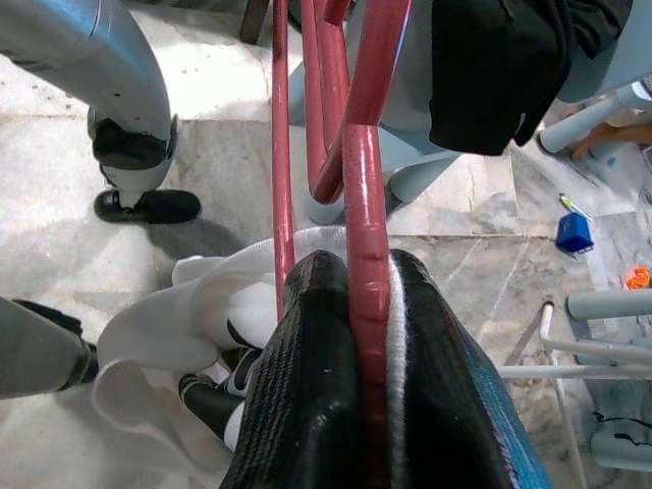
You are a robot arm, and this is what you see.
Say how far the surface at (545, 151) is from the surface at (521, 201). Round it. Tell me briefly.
Estimated: 23 centimeters.

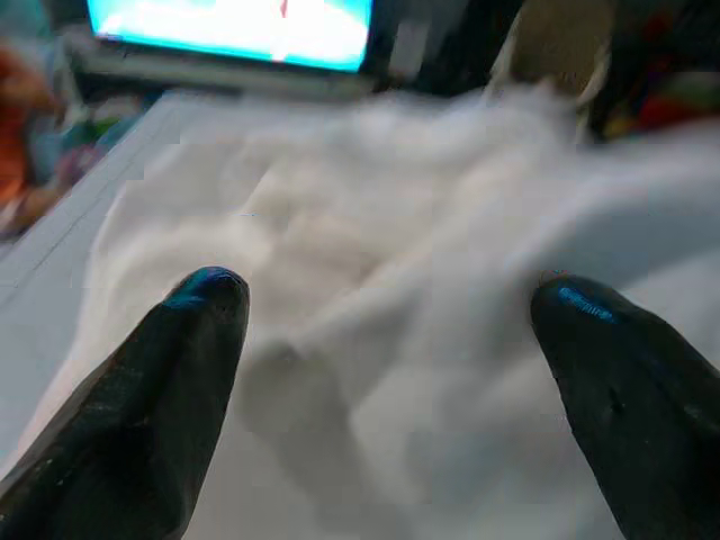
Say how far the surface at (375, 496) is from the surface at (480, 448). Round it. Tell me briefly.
Estimated: 3 centimeters.

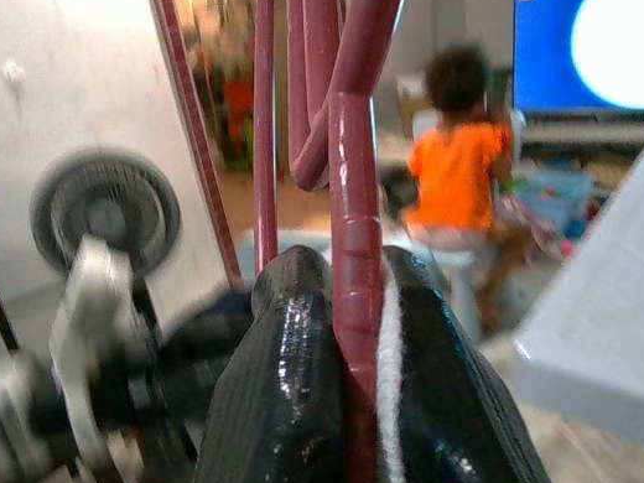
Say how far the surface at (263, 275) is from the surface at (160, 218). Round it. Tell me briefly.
Estimated: 91 centimeters.

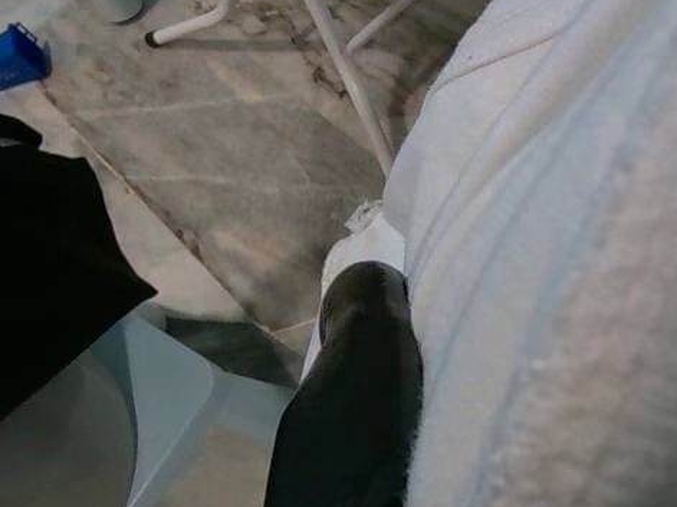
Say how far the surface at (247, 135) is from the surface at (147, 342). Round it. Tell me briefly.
Estimated: 49 centimeters.

